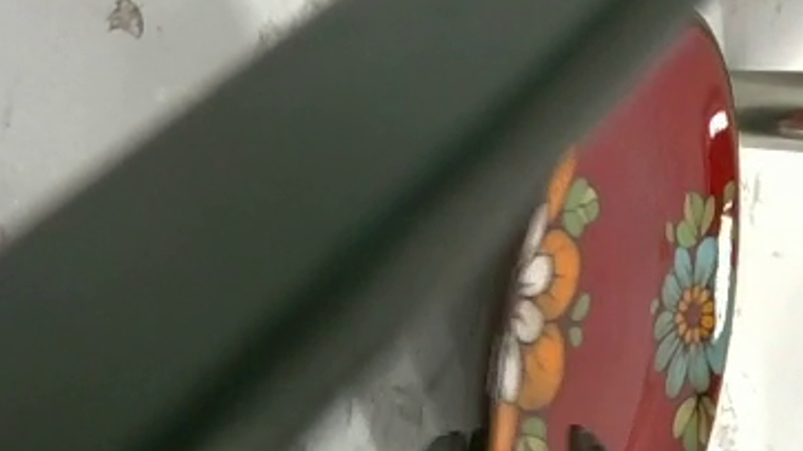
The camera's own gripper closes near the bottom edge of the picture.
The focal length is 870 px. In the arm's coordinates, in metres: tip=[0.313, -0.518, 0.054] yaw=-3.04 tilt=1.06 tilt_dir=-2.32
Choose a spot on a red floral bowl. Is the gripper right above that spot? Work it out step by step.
Red floral bowl: at (616, 323)
Spot straight below the gripper: (353, 401)
Gap right in the image ≈ 0.081 m
Gap up in the image ≈ 0.001 m
Image right, in the arm's axes = (cos(yaw), sin(yaw)) = (cos(-3.04), sin(-3.04)) = (-0.995, -0.101)
Image up, in the arm's axes = (-sin(yaw), cos(yaw)) = (0.101, -0.995)
Move = gap right × image right + gap up × image up = 0.081 × (-0.995, -0.101) + 0.001 × (0.101, -0.995) = (-0.080, -0.009) m
Target = tip + move = (0.313, -0.518) + (-0.080, -0.009) = (0.233, -0.527) m
Distance to move = √((-0.080)² + (-0.009)²) = 0.081 m
Lined up (within 0.02 m)? 0.081 ≥ 0.02, so no
